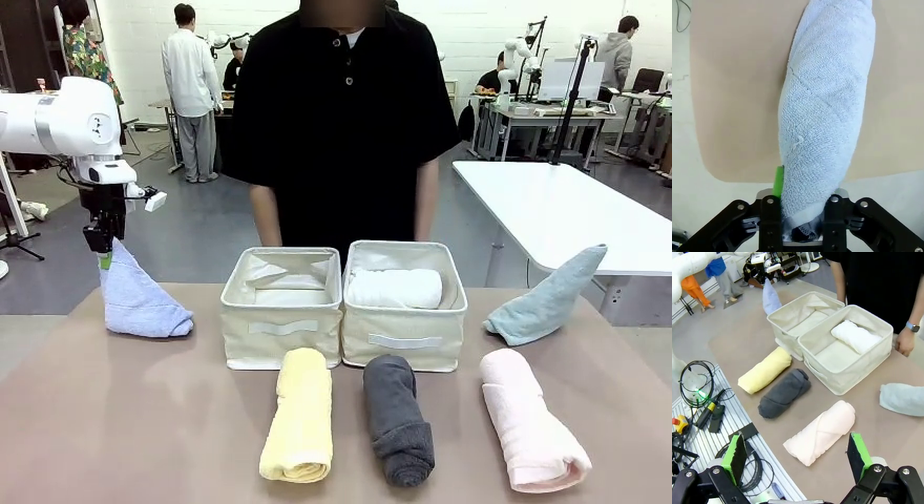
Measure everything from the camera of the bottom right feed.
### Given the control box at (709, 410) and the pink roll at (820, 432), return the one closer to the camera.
pink roll

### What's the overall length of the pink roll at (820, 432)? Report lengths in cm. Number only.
22

